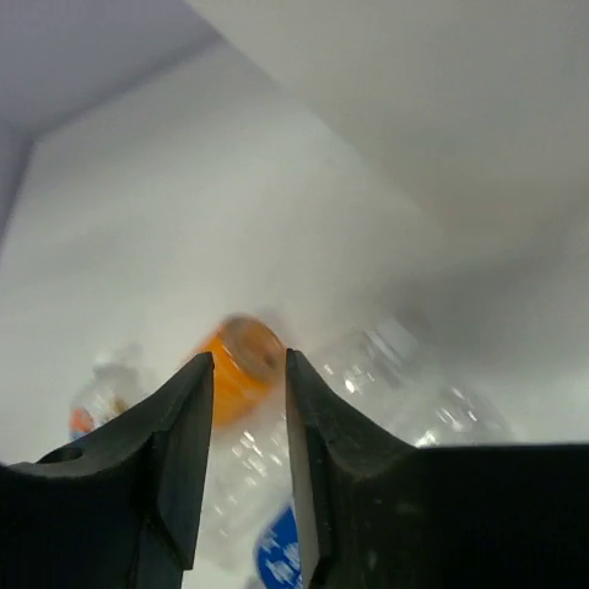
If someone named the wrong side of the orange bottle at [239, 368] for the white-red bottle at [98, 399] from the camera's view, which side would the error say: left or right?
right

Which appears later when sweeping across the photo from right to left, the white-red bottle at [98, 399] or the orange bottle at [239, 368]?
the white-red bottle

